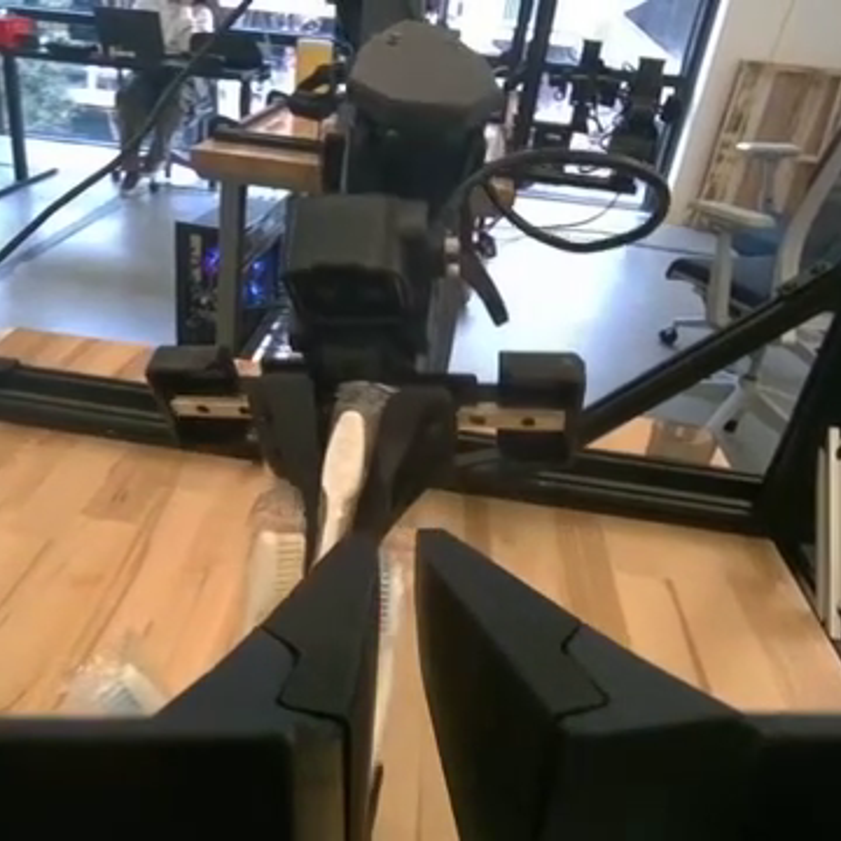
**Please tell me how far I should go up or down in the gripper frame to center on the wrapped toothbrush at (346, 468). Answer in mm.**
57 mm down

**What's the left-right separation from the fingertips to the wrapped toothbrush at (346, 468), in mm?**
5 mm left

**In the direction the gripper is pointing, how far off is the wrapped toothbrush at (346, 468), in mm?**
About 168 mm

